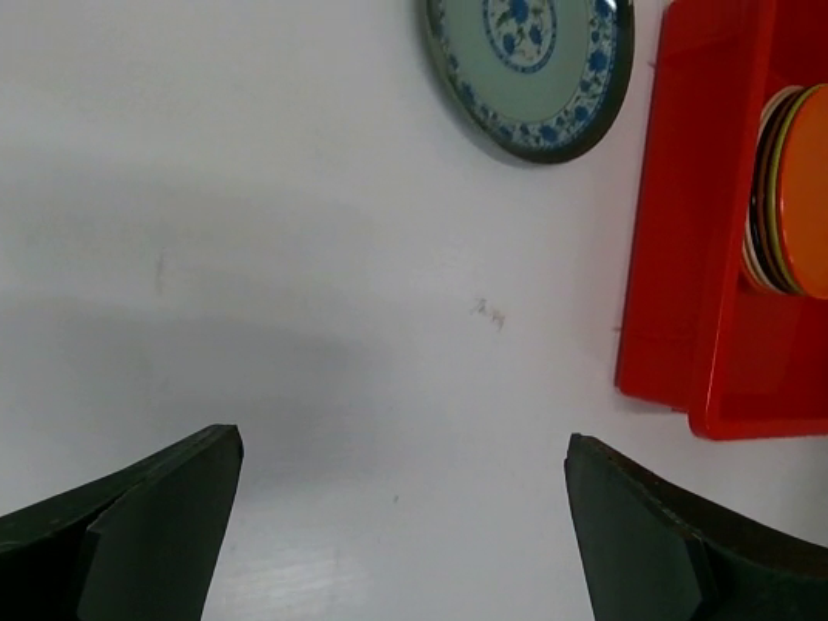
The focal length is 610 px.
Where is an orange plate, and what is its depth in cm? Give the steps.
Location: (827, 178)
Edge pixels: (827, 85), (827, 297)
Apparent size = 297 − 85 = 212 px
True size ≈ 14.8 cm
Depth = focal length × true size ÷ apparent size = 610 × 14.8 ÷ 212 = 42.6 cm
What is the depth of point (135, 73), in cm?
22.3
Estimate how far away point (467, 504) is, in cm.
35.0
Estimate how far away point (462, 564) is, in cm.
35.6
